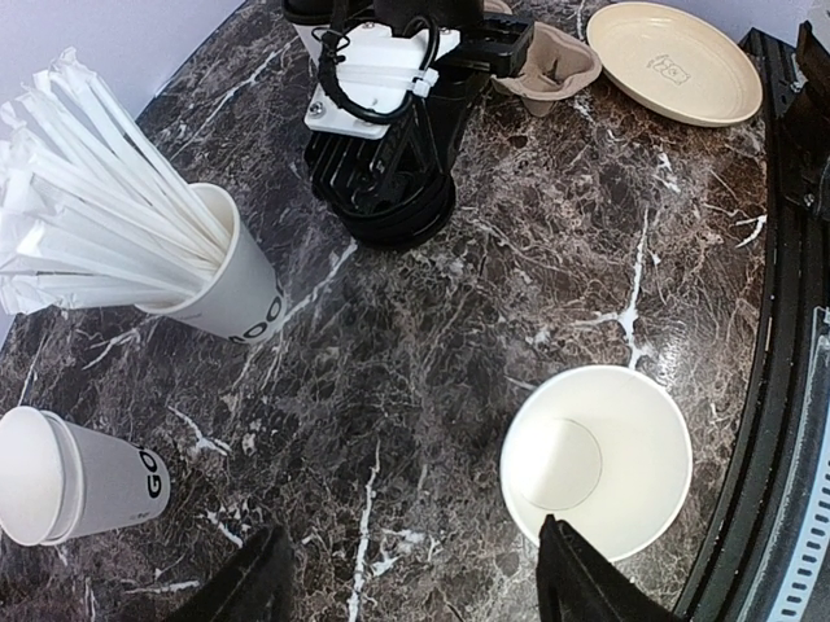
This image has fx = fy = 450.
Does aligning the hand with the lid located at (30, 454) involve moving right?
[A] No
[B] Yes
=> [A]
Is the cup located at (240, 307) positioned less than 20 inches from the arm's fingertips?
[A] No
[B] Yes
=> [B]
How far forward must the end effector still travel before its fingertips draw level with the lid located at (30, 454)?
[A] 2.8 inches
[B] 1.4 inches
=> [A]
